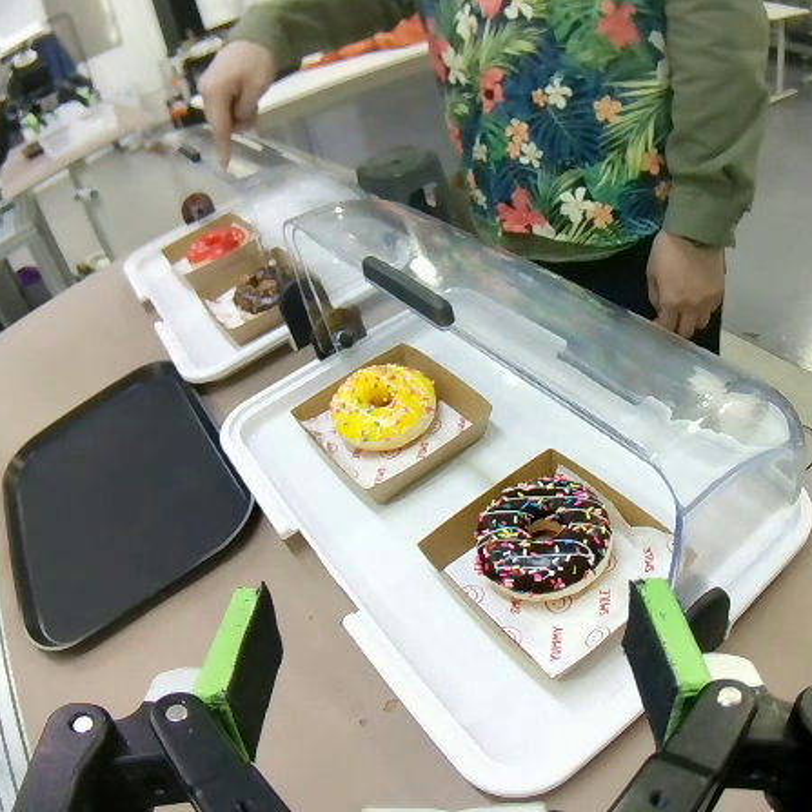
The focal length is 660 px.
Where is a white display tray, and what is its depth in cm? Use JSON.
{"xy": [495, 712], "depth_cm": 38.0}
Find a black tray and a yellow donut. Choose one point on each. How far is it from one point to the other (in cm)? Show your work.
Black tray: pixel (122, 495), depth ≈ 57.8 cm
Yellow donut: pixel (386, 404), depth ≈ 58.3 cm
Gap across the image ≈ 28.7 cm
Depth gap = 58.3 - 57.8 = 0.5 cm
Total distance = sqrt(gap across the image^2 + depth gap^2) = sqrt(28.7^2 + 0.5^2) = 28.7 cm
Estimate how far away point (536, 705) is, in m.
0.380
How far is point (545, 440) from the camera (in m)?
0.545
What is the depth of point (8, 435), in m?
0.687
